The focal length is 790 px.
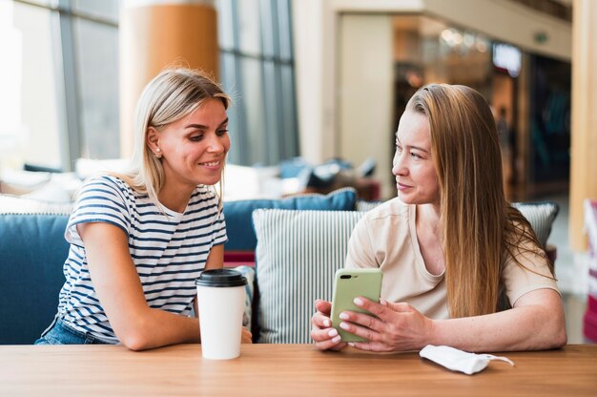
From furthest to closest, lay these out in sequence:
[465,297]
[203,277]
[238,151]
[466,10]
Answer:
1. [466,10]
2. [238,151]
3. [465,297]
4. [203,277]

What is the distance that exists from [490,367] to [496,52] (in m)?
16.6

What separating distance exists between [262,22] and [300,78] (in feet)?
4.16

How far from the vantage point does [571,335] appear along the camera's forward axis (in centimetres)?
462

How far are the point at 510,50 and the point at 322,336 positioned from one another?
17077 mm

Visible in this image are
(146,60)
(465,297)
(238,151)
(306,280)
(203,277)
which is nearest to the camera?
(203,277)

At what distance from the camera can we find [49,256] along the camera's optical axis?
254 centimetres

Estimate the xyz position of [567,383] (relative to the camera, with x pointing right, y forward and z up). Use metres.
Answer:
(0.51, 1.48, -0.35)

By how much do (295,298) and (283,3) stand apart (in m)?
11.5

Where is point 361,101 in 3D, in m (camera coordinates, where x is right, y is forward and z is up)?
(1.13, 13.98, 1.72)

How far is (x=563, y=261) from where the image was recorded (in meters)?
7.48

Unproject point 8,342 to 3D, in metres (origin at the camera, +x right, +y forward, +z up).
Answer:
(-0.93, 2.52, -0.46)

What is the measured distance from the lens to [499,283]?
1941 mm

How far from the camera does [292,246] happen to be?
2.71 m

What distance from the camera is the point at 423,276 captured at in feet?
6.57

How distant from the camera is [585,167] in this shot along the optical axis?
7965 mm

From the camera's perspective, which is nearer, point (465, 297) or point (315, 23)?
point (465, 297)

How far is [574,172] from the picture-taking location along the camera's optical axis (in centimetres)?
820

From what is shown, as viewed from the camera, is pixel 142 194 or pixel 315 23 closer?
pixel 142 194

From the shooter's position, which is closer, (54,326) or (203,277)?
(203,277)

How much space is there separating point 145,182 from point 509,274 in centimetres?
94

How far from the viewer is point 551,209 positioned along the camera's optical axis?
110 inches

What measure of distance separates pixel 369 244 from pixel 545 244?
3.56 ft
